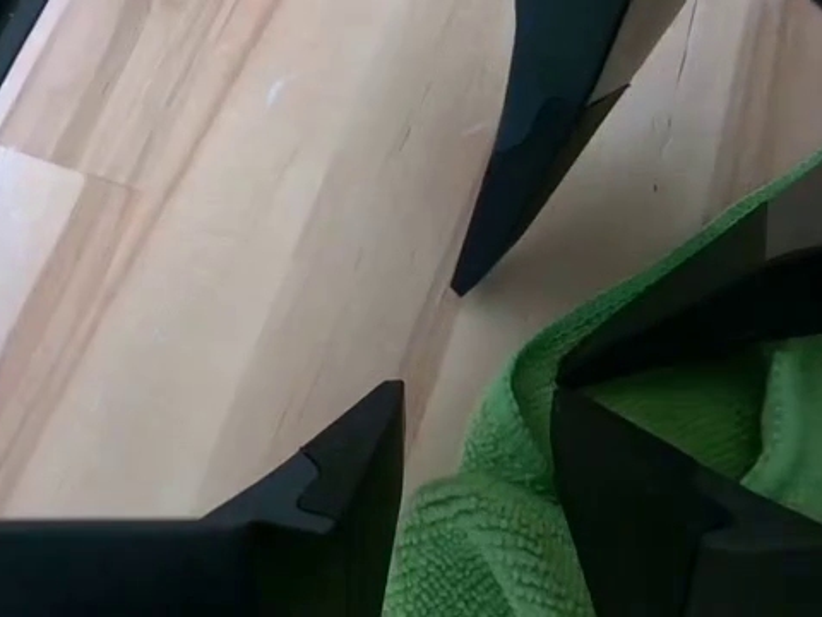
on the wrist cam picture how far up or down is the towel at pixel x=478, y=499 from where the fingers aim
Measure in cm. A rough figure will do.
Down by 2 cm.
